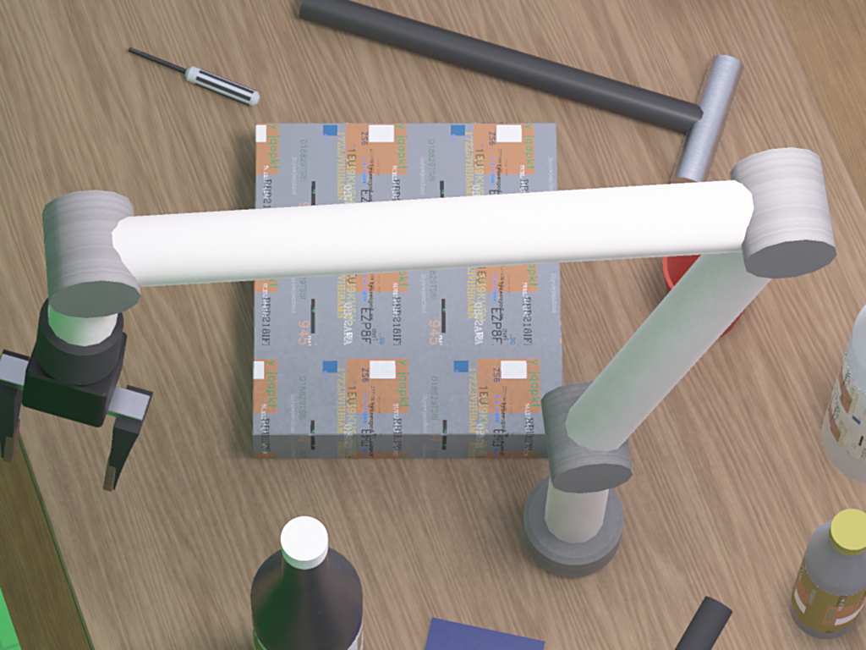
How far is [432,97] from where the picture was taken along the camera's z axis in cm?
280.6

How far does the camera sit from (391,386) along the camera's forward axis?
2.66 meters

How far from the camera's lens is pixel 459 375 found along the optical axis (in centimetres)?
266.1

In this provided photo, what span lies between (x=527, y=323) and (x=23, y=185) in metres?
0.41

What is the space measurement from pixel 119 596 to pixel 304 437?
17.7 centimetres

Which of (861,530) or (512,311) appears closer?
(861,530)

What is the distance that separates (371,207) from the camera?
86.53 inches

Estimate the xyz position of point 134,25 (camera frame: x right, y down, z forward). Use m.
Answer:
(-0.232, -0.233, 2.825)

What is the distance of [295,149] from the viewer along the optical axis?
8.958 ft

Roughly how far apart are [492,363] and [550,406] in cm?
18.6

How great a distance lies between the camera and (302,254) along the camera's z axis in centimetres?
219.4

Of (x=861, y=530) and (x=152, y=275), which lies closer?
(x=152, y=275)

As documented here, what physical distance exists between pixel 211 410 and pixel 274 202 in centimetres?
16.2

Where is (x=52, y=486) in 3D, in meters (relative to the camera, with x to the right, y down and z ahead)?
(-0.280, 0.119, 2.674)

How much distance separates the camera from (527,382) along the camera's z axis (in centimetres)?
266.0

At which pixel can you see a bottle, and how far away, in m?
[306,594], 2.396 m

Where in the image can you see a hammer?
[556, 78]

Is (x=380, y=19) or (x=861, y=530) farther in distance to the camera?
(x=380, y=19)

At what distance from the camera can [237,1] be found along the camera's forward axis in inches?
111.62
